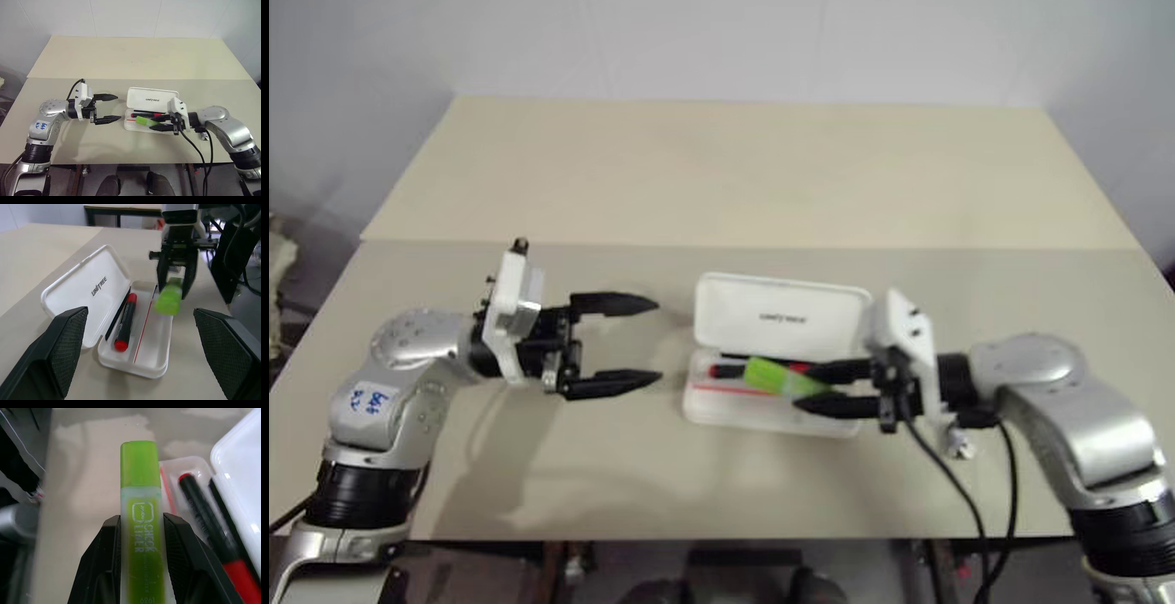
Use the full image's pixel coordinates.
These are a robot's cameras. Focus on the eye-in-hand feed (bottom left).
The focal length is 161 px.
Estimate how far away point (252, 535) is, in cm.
13.4
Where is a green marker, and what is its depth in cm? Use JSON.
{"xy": [139, 526], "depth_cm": 8.4}
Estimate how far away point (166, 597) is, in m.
0.076
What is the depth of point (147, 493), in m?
0.089
